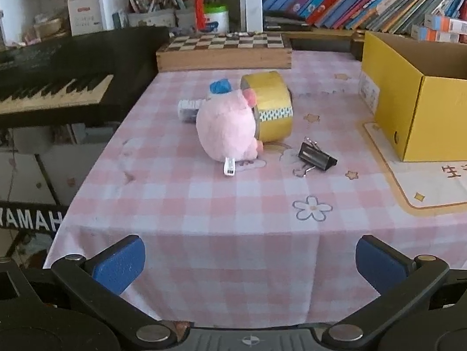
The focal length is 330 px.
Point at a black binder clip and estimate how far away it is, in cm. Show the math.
Position in the image: (316, 157)
Opposite edges: (297, 155), (327, 169)
Apparent span = √((327 - 297)² + (169 - 155)²) = 33 px
True span ≈ 4.0 cm
Distance = focal length · true span / apparent span = 330 · 4.0 / 33 = 40.0 cm
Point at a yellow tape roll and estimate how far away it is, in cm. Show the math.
Position in the image: (269, 104)
Opposite edges: (260, 72), (280, 140)
Apparent span = √((280 - 260)² + (140 - 72)²) = 71 px
True span ≈ 8.9 cm
Distance = focal length · true span / apparent span = 330 · 8.9 / 71 = 41.4 cm
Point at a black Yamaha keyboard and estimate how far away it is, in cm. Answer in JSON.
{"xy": [19, 82], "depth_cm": 64.3}
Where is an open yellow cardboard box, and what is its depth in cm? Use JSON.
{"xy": [453, 100], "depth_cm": 33.0}
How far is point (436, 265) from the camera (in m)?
0.085
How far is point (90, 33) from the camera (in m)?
0.781
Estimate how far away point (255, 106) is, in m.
0.377
